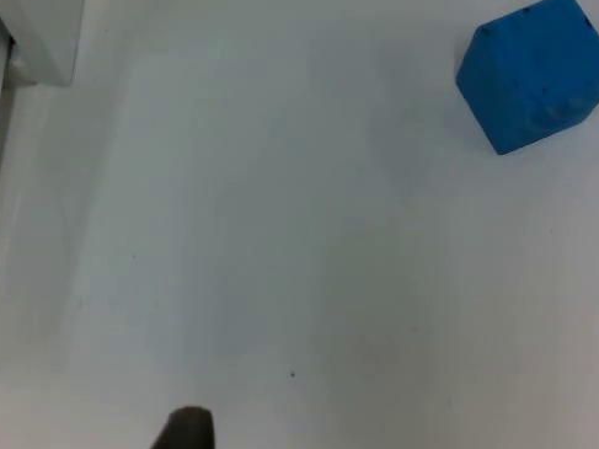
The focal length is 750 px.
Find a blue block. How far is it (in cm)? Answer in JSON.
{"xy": [538, 67], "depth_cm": 34.9}
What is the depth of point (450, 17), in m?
0.42
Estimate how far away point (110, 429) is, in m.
0.36
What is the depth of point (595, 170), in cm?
38.5
